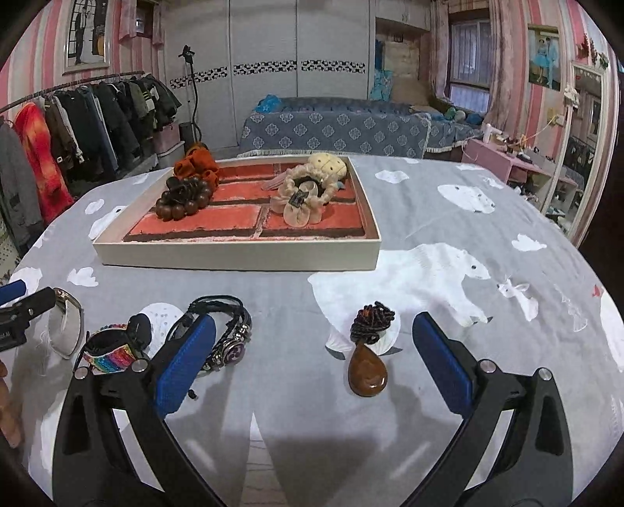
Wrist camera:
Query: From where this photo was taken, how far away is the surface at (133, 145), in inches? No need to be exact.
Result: 53 inches.
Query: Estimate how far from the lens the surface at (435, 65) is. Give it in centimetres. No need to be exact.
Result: 233 centimetres.
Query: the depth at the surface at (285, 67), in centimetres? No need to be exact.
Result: 265 centimetres.
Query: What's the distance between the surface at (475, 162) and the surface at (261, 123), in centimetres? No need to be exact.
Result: 158 centimetres.
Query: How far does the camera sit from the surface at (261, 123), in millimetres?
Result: 1360 millimetres.
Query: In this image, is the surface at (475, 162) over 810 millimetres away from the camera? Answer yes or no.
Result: Yes.
